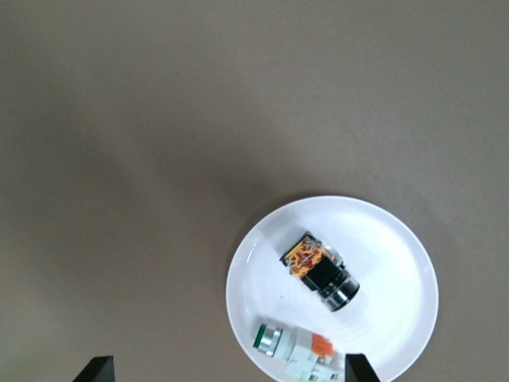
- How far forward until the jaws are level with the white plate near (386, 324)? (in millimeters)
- Around 180 millimeters
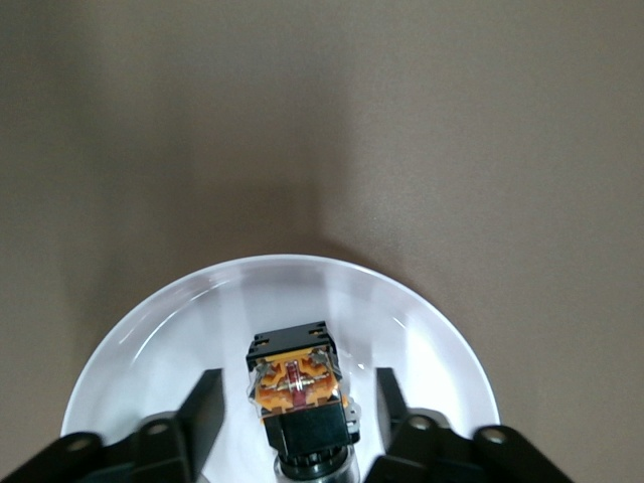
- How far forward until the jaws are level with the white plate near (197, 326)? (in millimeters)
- Around 6 millimeters
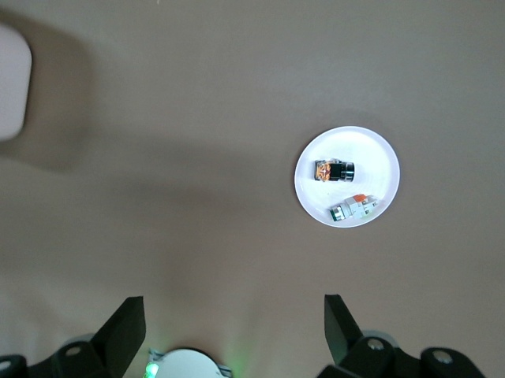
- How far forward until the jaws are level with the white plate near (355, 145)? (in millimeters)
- Around 387 millimeters
